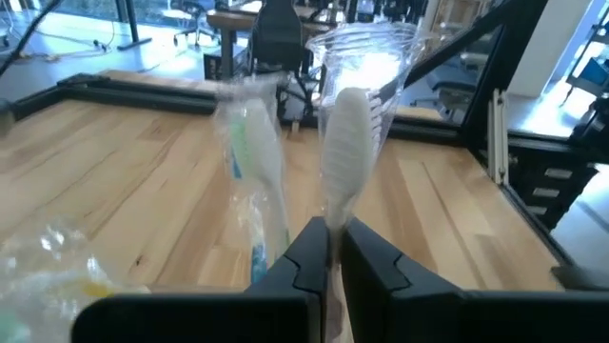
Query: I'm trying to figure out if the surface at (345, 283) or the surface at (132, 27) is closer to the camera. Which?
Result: The surface at (345, 283).
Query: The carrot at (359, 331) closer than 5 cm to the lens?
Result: I'd need a view that shows the carrot, and this one doesn't.
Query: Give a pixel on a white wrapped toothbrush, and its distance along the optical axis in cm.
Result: (344, 143), 9.3 cm
